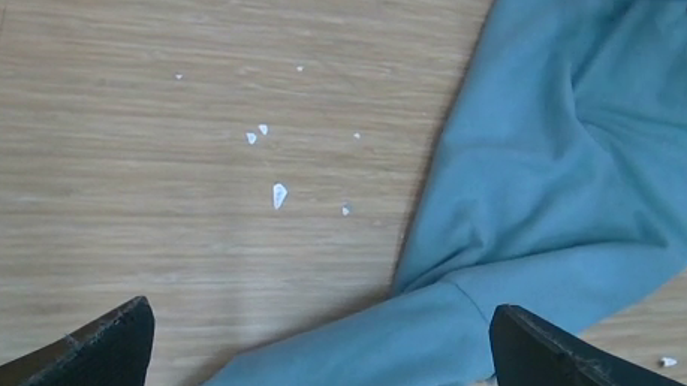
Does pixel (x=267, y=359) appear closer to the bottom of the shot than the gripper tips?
yes
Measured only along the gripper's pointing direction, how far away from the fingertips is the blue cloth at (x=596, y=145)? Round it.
24 cm
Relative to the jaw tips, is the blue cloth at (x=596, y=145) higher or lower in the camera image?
higher
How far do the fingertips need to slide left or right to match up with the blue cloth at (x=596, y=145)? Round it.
right: 19 cm
